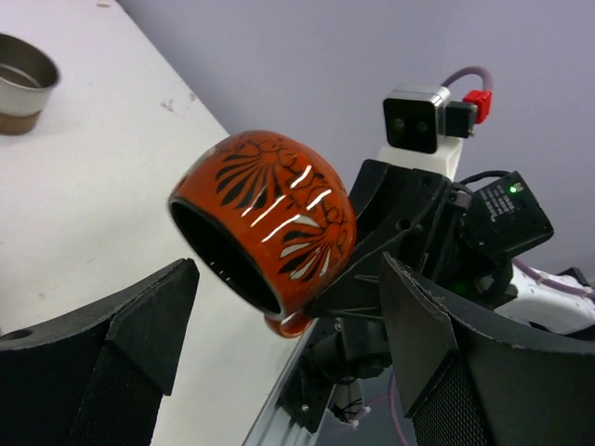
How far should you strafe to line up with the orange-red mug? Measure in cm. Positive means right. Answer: -0.7
